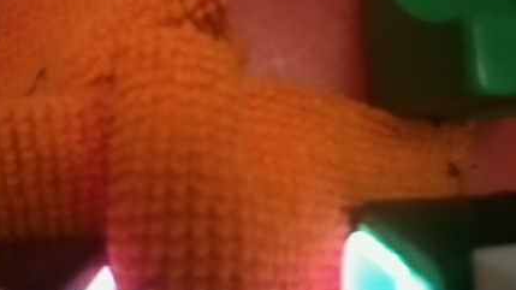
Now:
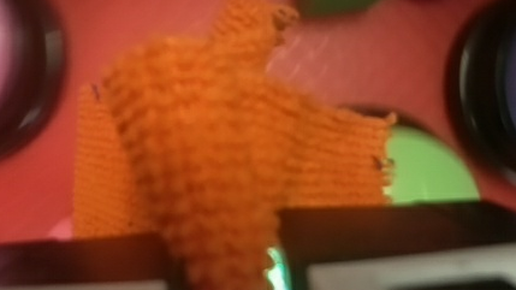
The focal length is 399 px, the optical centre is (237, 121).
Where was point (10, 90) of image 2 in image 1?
out of view
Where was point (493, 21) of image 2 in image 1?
out of view
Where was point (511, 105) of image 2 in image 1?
out of view
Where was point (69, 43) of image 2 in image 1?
out of view
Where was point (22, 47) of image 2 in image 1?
out of view
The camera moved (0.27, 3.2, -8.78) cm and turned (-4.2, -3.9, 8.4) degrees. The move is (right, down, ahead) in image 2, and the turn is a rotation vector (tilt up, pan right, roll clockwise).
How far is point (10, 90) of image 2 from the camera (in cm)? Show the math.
Same point in image 1: out of view, so can't triangulate
Depth by eye ≈ 13.2 cm
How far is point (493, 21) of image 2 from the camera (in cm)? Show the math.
Same point in image 1: out of view, so can't triangulate
Depth by eye ≈ 14.7 cm
